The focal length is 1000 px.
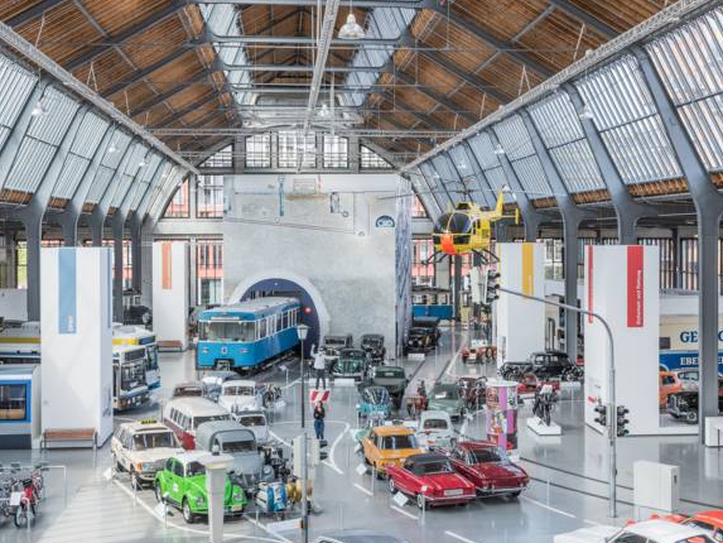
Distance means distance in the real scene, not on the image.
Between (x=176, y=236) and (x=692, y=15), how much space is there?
176 ft

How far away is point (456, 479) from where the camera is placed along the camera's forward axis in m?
20.4

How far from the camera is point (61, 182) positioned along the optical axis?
149ft

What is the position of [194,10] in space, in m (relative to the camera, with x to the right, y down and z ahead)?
(-6.11, -9.57, 36.89)

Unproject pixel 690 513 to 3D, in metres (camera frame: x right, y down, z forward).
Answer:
(6.66, 4.89, 19.96)

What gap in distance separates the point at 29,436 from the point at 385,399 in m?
10.3

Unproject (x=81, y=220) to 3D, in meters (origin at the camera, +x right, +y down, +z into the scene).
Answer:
(-16.93, -3.09, 60.96)

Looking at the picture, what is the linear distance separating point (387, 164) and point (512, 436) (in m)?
50.6

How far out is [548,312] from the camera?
153 feet

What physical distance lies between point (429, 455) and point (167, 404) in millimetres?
9451

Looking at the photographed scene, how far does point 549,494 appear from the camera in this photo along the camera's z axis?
71.0 feet

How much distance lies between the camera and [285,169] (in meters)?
74.1

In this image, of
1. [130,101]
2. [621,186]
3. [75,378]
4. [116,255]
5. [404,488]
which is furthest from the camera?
[116,255]

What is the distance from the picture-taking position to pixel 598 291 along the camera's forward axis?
28.9m

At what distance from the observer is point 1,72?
1242 inches

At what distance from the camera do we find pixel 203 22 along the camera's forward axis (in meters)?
39.0

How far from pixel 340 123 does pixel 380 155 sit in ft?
31.8

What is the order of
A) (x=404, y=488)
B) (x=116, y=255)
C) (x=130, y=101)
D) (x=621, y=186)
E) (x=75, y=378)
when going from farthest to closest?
1. (x=116, y=255)
2. (x=130, y=101)
3. (x=621, y=186)
4. (x=75, y=378)
5. (x=404, y=488)

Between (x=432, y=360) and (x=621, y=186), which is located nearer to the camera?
(x=621, y=186)

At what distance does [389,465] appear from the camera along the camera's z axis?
22.1 metres

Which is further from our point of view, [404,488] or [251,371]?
[251,371]

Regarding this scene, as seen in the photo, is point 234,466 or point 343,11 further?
point 343,11

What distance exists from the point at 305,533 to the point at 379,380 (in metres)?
17.8
